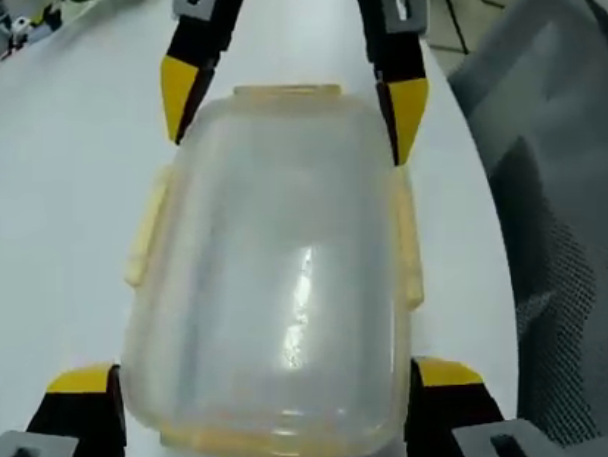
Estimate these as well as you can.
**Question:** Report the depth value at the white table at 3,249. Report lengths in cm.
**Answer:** 20.0 cm

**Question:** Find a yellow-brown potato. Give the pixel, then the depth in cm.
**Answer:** no yellow-brown potato in this image

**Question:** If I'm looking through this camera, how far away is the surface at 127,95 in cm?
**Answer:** 29.5 cm

